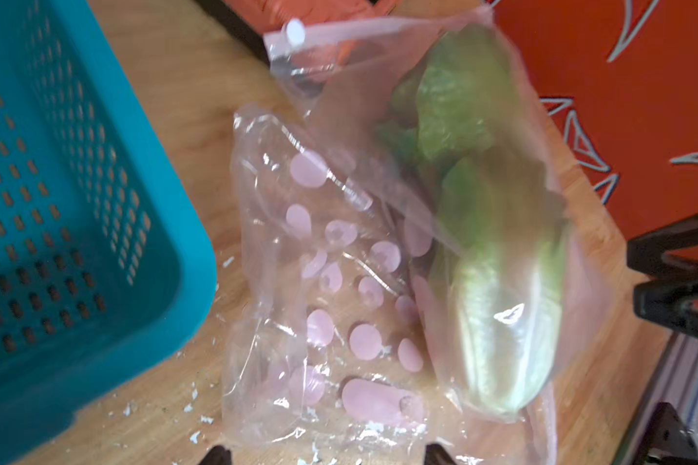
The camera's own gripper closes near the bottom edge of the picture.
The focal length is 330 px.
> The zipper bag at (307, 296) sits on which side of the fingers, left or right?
left
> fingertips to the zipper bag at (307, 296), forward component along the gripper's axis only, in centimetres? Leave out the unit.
15.9
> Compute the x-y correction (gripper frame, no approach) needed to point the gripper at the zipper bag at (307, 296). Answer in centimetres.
left 1.4, down 4.1
